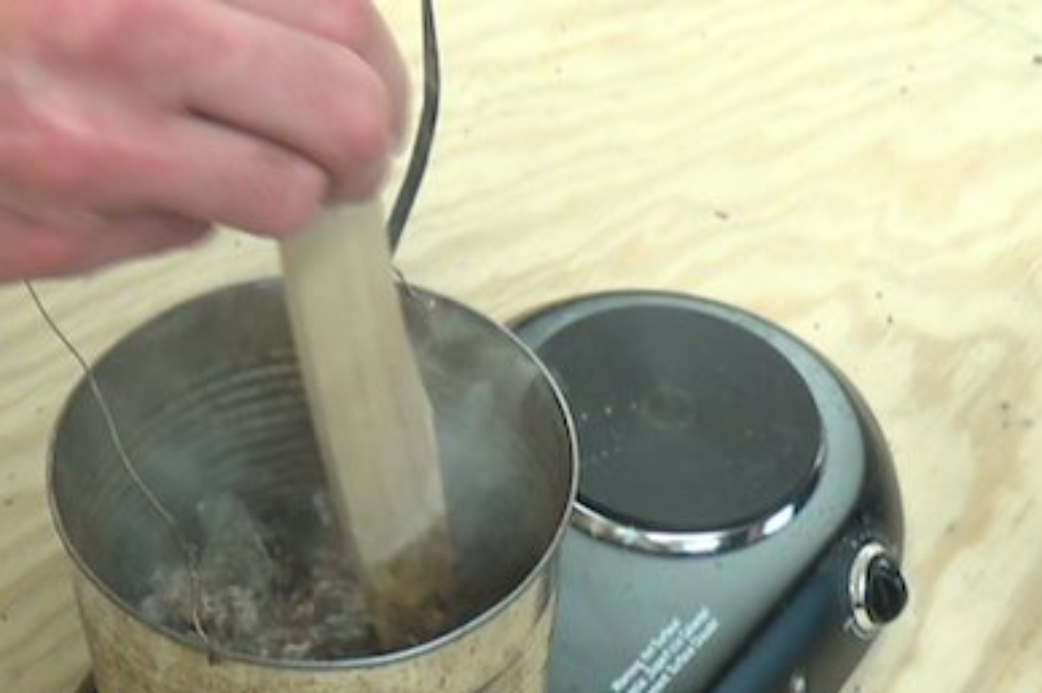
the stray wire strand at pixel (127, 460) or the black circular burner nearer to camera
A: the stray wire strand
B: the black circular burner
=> A
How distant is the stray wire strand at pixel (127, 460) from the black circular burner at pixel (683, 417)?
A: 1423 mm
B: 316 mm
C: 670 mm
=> B
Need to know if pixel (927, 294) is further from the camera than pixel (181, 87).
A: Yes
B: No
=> A
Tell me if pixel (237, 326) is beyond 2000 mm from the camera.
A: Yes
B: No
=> B
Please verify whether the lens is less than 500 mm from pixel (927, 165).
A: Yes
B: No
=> B
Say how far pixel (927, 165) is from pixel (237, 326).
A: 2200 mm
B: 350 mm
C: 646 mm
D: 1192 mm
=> C
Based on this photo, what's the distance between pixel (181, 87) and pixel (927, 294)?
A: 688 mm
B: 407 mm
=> A
